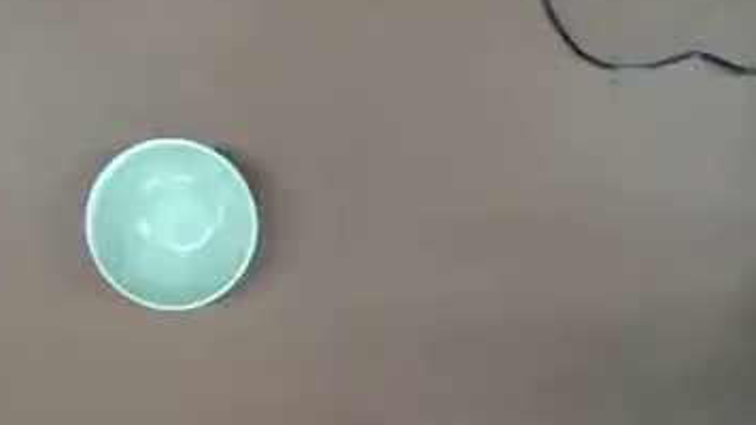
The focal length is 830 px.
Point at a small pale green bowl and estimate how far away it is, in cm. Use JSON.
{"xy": [170, 226], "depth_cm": 62.5}
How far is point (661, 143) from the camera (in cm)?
61.7
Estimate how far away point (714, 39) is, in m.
0.606
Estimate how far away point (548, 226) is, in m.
0.628
